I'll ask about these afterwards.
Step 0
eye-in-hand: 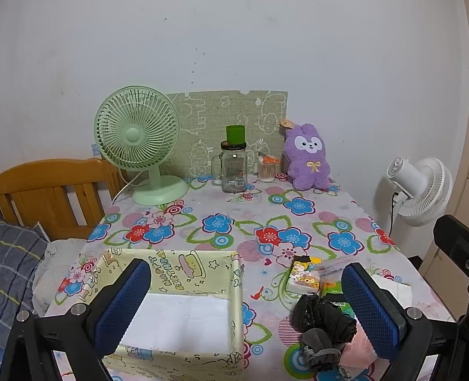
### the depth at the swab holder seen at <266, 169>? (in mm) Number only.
709

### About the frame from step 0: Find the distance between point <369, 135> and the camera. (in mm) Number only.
762

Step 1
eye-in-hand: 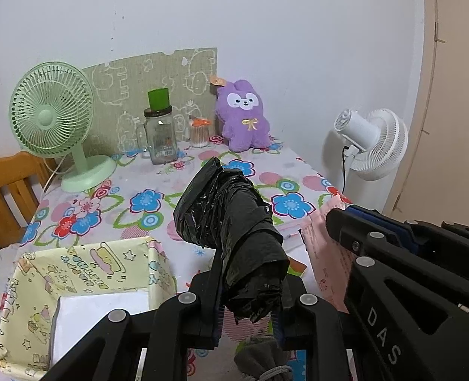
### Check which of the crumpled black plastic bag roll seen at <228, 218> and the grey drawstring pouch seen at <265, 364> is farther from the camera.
grey drawstring pouch

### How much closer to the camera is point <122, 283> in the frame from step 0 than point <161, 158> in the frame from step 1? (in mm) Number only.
469

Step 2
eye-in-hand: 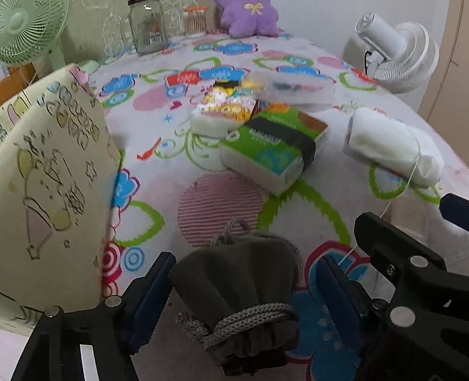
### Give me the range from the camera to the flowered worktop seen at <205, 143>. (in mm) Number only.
193

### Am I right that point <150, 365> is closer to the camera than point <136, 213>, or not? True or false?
true

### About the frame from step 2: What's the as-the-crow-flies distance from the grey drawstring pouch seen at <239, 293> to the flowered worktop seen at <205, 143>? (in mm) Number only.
138

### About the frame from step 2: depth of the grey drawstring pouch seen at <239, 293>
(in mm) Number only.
84

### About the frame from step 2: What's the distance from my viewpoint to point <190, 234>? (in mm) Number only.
139

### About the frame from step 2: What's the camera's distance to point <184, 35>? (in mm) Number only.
500

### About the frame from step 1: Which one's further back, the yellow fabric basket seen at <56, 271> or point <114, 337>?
yellow fabric basket seen at <56, 271>

